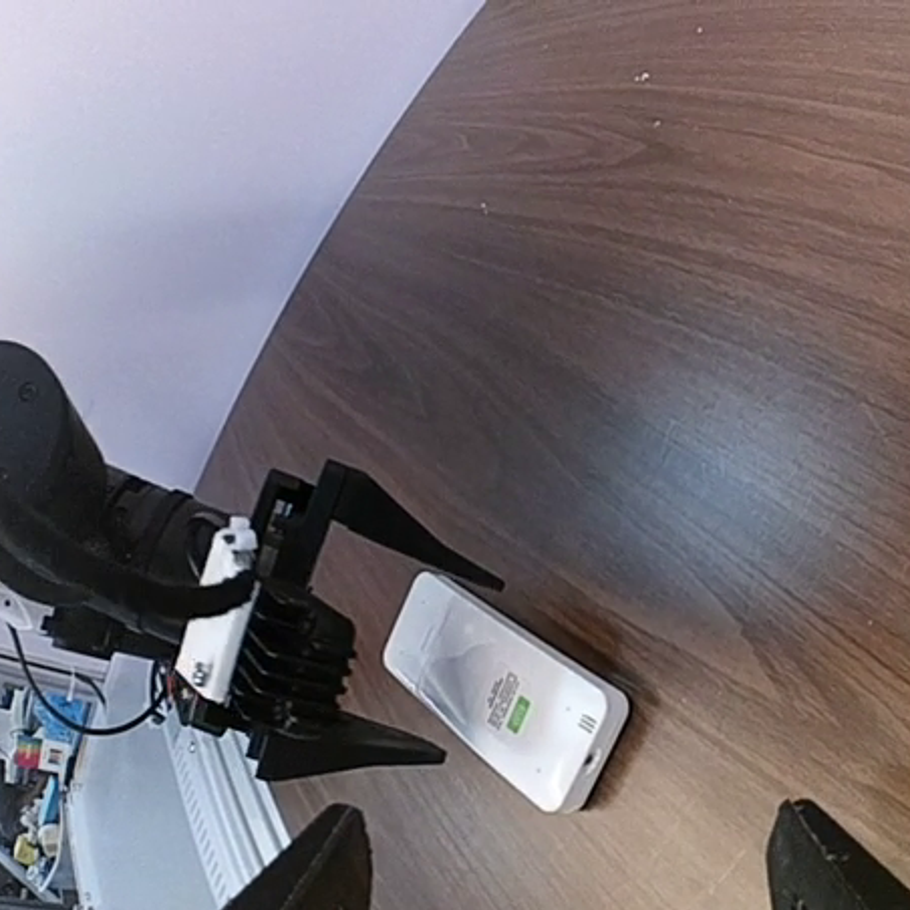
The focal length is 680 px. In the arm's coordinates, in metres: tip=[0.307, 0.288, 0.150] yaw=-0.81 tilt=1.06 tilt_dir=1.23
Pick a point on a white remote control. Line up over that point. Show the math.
White remote control: at (542, 719)
Going straight down, the gripper lands at: (848, 803)
Offset right in the picture ≈ -0.111 m
Offset up in the picture ≈ 0.040 m
Picture right, in the arm's axes = (cos(yaw), sin(yaw)) = (cos(-0.81), sin(-0.81)) = (0.689, -0.724)
Picture up, in the arm's axes = (-sin(yaw), cos(yaw)) = (0.724, 0.689)
Move = offset right × picture right + offset up × picture up = -0.111 × (0.689, -0.724) + 0.040 × (0.724, 0.689) = (-0.048, 0.108) m
New position = tip + move = (0.307, 0.288) + (-0.048, 0.108) = (0.259, 0.396) m
Length of the move = √((-0.048)² + 0.108²) = 0.118 m
Already lined up (within 0.02 m)? 0.118 ≥ 0.02, so no
